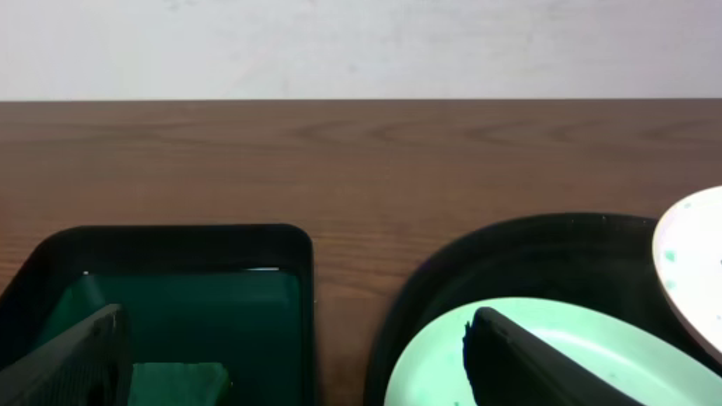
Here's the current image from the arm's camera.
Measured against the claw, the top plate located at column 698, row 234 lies right.
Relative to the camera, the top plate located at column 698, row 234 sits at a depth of 314 mm.
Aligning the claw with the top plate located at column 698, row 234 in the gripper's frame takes 279 mm to the right and 106 mm down.
